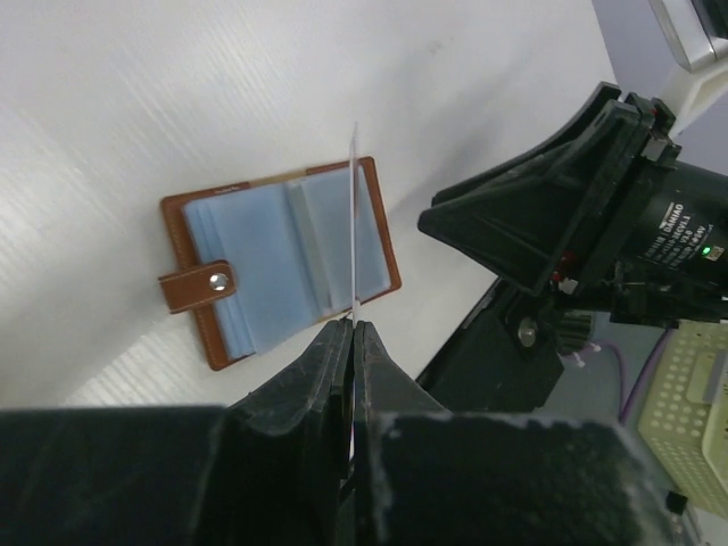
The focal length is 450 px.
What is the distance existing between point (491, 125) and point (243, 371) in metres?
0.312

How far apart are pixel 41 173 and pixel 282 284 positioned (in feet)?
0.446

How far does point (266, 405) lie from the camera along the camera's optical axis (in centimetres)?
7.6

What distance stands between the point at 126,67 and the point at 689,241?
29.9 cm

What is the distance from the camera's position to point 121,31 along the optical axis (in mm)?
233

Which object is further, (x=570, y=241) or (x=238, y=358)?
(x=238, y=358)

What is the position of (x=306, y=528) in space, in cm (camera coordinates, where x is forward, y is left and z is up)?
(7.1, 0.9, -4.0)

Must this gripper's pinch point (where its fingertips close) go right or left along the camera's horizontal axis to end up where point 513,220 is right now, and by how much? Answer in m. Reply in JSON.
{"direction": "right", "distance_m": 0.086}

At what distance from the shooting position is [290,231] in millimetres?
283

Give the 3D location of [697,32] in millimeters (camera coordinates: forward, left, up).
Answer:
(192, -148, 109)

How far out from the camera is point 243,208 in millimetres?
262

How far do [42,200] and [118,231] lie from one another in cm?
3.6

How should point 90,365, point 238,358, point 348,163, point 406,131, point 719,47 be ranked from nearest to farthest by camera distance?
1. point 719,47
2. point 90,365
3. point 238,358
4. point 348,163
5. point 406,131

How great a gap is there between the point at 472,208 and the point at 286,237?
0.116 m

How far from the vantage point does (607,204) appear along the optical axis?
0.209 meters

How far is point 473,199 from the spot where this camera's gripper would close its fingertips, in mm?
132

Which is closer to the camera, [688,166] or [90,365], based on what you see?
[688,166]

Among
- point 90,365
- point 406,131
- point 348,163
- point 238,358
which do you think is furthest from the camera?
point 406,131

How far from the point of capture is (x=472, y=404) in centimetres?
40.5

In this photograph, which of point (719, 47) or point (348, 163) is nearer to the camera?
point (719, 47)

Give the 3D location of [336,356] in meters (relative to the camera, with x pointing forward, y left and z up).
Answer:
(0.105, 0.007, -0.019)

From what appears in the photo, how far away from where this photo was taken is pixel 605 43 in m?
0.569

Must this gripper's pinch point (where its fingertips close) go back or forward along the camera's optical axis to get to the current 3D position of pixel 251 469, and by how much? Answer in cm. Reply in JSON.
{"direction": "back", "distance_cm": 10.7}

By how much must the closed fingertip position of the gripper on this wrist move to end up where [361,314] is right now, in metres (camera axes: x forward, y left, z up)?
(0.180, -0.002, -0.011)

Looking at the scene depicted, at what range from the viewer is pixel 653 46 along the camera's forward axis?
54.0cm

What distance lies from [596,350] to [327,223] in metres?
0.399

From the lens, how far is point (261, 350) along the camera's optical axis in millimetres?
265
